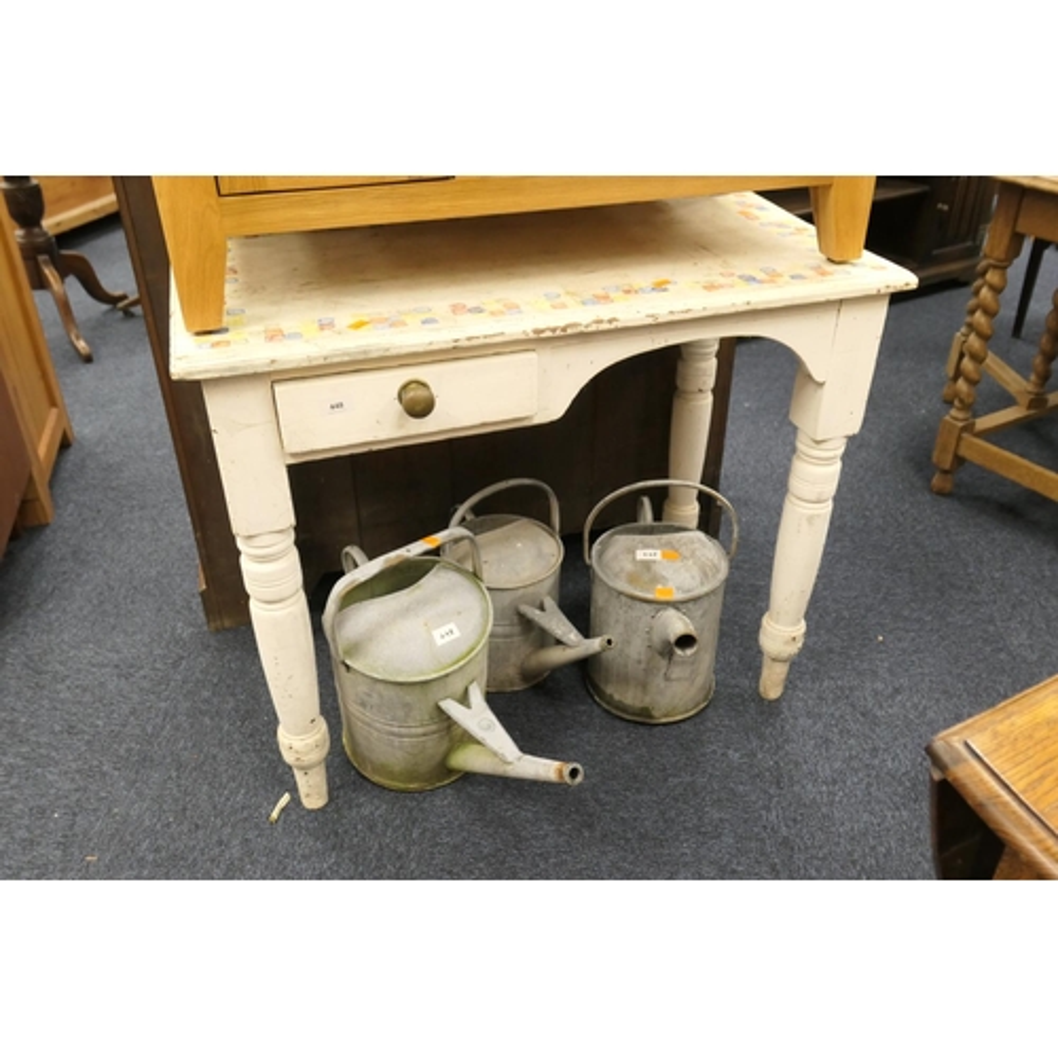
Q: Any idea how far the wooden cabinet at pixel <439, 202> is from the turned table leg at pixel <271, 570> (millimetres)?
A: I'd say 515 millimetres.
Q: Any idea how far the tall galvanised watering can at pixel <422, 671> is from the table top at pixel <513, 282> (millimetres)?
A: I'd say 556 millimetres.
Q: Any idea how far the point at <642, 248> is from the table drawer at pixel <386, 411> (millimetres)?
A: I'd say 473 millimetres.
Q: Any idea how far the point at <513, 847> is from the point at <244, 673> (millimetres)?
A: I'd say 601 millimetres.
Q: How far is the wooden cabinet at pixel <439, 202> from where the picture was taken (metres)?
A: About 1.787 metres from the camera.
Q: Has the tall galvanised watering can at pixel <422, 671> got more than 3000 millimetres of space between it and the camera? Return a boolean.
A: False
